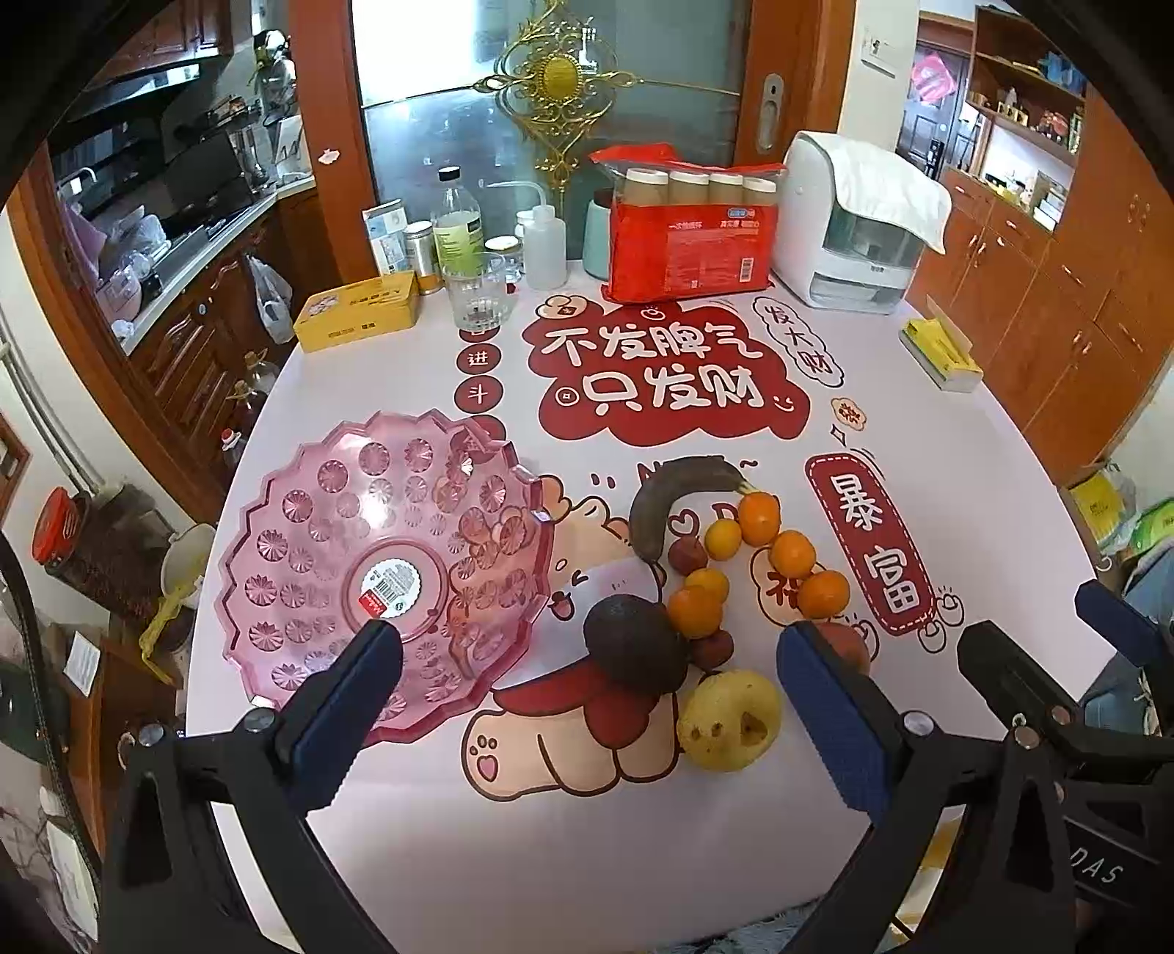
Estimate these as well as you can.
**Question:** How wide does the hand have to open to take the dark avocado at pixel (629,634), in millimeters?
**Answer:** ~55mm

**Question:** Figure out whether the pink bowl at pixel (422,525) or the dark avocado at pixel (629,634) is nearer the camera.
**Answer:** the dark avocado

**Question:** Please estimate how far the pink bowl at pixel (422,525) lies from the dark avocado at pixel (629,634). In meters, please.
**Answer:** ~0.206m

